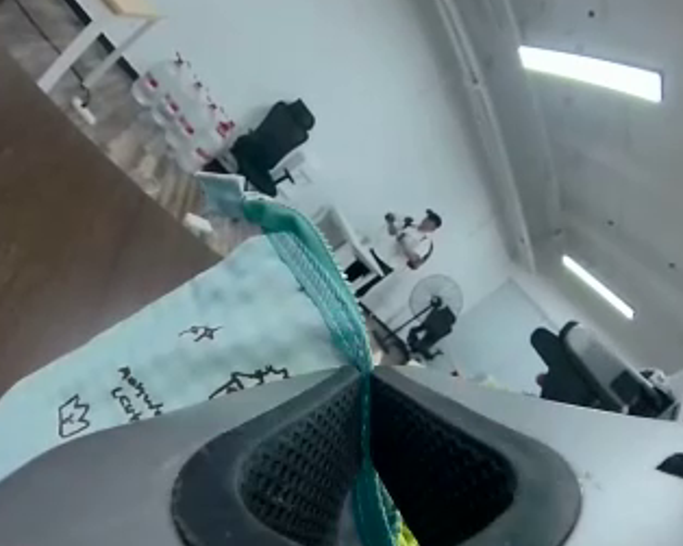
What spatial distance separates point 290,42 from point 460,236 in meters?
3.656

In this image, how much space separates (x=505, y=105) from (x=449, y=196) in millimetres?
1461

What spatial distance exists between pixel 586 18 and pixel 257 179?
3419mm

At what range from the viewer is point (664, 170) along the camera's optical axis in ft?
7.902

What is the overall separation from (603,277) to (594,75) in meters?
4.421

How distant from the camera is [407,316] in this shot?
18.904ft

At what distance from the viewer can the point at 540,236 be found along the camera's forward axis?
16.617 feet

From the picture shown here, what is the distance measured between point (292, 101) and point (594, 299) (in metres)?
5.495

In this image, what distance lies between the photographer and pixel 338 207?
12.913 ft

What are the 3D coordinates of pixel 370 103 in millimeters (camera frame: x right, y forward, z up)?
(313, 3264, 1841)

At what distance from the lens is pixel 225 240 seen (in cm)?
256.5

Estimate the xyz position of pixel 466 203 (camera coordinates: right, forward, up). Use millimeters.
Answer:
(1841, 4565, 988)

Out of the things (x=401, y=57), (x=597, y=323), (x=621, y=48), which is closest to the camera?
(x=621, y=48)

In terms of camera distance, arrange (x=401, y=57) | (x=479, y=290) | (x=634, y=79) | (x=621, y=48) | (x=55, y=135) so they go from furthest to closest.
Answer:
(x=479, y=290), (x=401, y=57), (x=621, y=48), (x=634, y=79), (x=55, y=135)

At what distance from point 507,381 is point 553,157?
356.0 cm

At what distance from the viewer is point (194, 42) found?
7.954ft

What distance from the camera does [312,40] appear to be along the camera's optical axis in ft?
8.831

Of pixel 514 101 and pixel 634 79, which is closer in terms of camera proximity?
pixel 634 79

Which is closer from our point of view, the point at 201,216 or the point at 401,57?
the point at 201,216

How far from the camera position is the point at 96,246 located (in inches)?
16.09

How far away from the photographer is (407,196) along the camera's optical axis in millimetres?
4169

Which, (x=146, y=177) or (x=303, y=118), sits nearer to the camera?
(x=146, y=177)

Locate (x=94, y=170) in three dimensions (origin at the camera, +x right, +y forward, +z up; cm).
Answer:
(-41.9, 46.8, 15.5)
